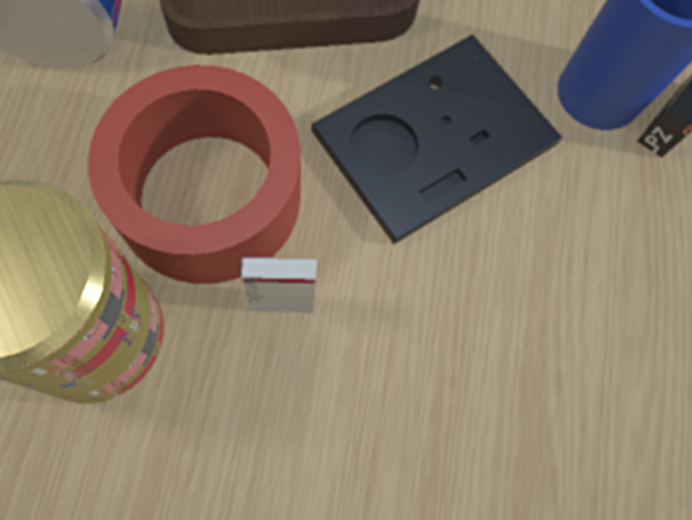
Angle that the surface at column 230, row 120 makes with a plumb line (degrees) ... 0 deg
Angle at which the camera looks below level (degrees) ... 70 deg
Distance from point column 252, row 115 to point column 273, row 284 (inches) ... 3.8 in
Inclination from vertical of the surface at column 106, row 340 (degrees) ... 0 deg
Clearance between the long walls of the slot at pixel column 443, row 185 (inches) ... 0.3 in
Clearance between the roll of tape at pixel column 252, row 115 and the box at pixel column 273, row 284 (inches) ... 0.5 in
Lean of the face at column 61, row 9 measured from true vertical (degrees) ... 0 deg
